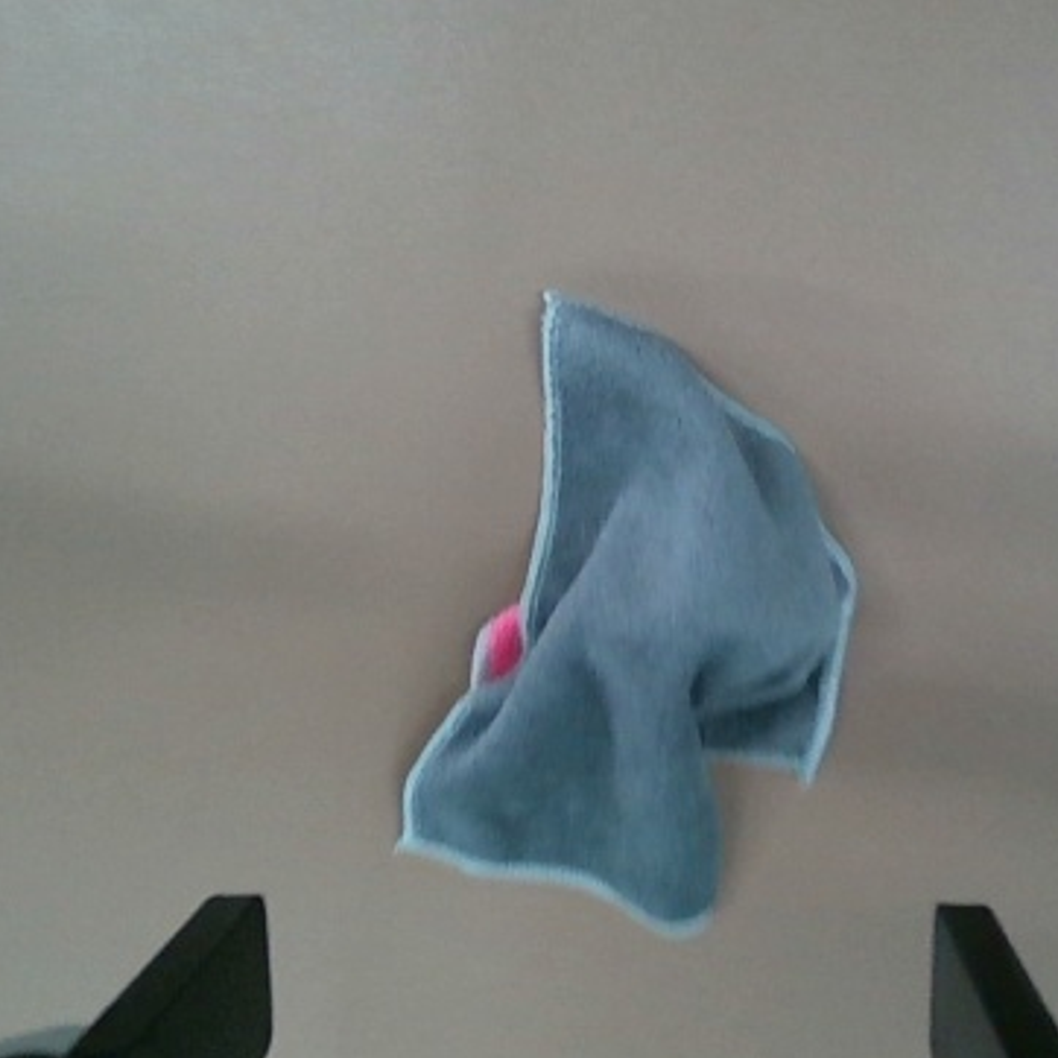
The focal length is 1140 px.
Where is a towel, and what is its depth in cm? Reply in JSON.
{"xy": [682, 615], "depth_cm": 33.6}
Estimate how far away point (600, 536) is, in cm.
37.9
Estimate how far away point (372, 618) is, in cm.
39.9
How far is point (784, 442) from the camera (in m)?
0.39
